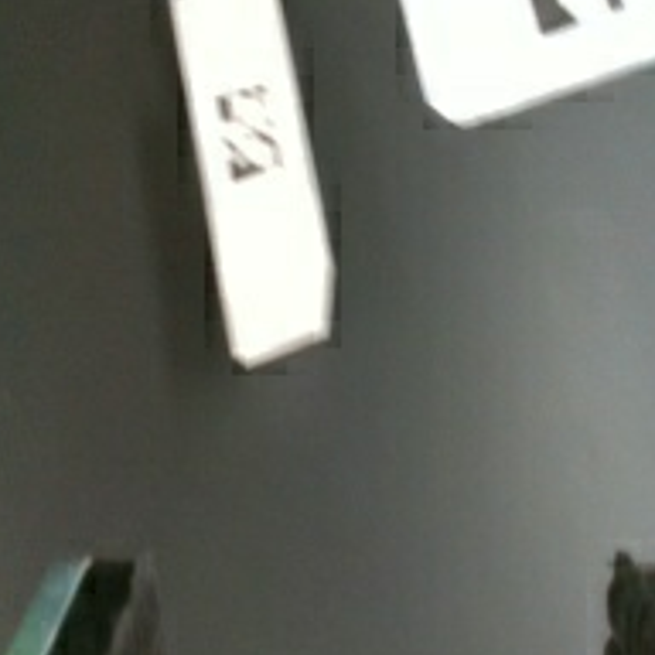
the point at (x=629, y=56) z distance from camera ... 23 cm
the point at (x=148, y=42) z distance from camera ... 22 cm
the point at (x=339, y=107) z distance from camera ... 22 cm
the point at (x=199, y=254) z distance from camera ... 20 cm
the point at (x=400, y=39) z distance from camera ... 23 cm
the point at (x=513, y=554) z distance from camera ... 18 cm
